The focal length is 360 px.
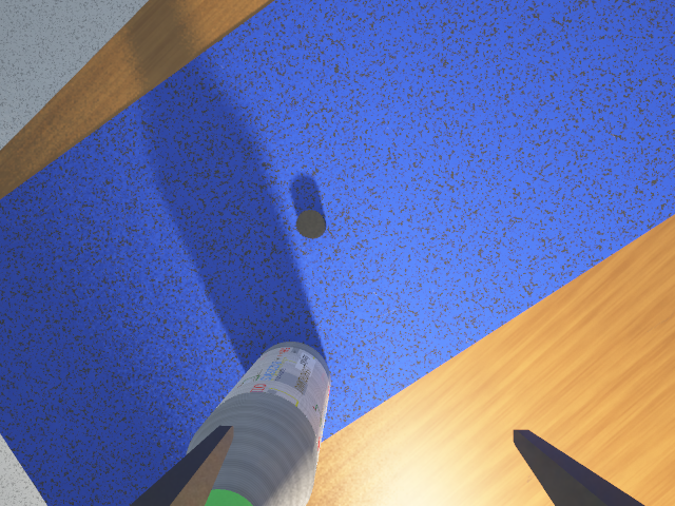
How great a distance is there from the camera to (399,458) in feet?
0.873

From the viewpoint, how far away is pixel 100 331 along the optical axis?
272 mm

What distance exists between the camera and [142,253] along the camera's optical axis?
0.270 metres

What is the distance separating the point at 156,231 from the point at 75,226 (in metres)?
0.062

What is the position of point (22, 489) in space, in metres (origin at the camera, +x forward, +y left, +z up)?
(0.932, 0.806, -0.606)

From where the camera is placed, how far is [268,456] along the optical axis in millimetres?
142

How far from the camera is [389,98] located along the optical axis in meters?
0.259

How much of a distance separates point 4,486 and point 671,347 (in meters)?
1.389

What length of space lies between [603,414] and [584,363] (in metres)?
0.039

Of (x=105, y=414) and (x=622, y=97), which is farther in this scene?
(x=105, y=414)

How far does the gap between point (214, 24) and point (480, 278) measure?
26.7cm

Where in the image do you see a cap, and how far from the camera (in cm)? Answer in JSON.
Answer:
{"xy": [311, 225], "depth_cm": 24.5}

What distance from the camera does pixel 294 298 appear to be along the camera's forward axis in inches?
10.43

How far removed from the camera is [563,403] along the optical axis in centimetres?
26.0

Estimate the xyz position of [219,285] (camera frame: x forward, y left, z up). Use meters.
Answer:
(0.267, 0.086, -0.024)

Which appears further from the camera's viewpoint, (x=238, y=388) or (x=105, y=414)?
(x=105, y=414)

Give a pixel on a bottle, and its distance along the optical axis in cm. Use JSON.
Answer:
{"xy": [272, 429], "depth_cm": 15.1}

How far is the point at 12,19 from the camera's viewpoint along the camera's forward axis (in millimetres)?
909
